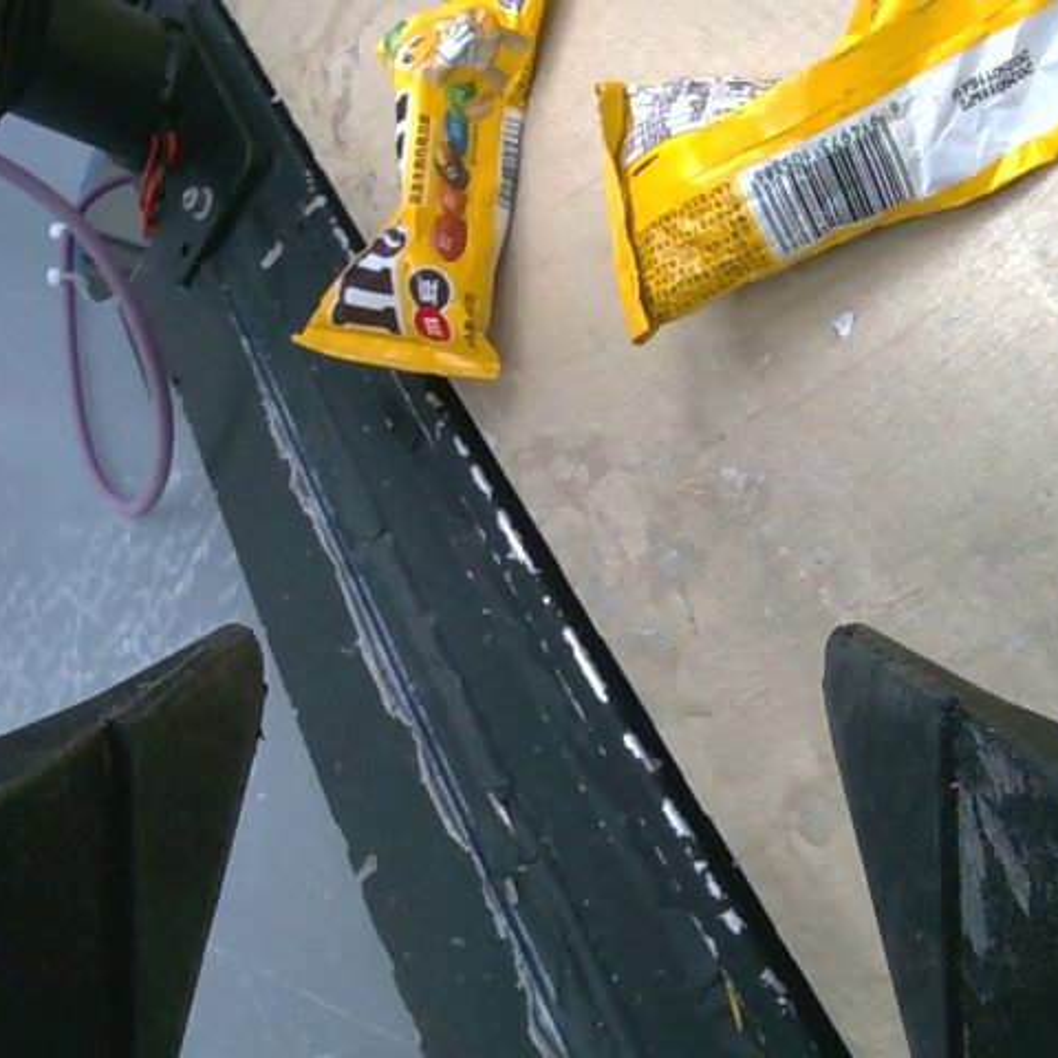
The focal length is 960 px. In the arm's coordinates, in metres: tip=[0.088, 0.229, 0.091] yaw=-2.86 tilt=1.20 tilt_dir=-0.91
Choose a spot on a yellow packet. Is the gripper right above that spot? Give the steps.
Yellow packet: pixel (402, 314)
Spot straight below the gripper: (806, 655)
Error right in the image ≈ -0.106 m
Error up in the image ≈ 0.098 m
Image right, in the arm's axes = (cos(yaw), sin(yaw)) = (cos(-2.86), sin(-2.86)) = (-0.961, -0.278)
Image up, in the arm's axes = (-sin(yaw), cos(yaw)) = (0.278, -0.961)
Move = error right × image right + error up × image up = -0.106 × (-0.961, -0.278) + 0.098 × (0.278, -0.961) = (0.129, -0.065) m
Goal = tip + move = (0.088, 0.229) + (0.129, -0.065) = (0.217, 0.164) m
Distance to move = √(0.129² + (-0.065)²) = 0.144 m
Lined up (within 0.02 m)? 0.144 ≥ 0.02, so no
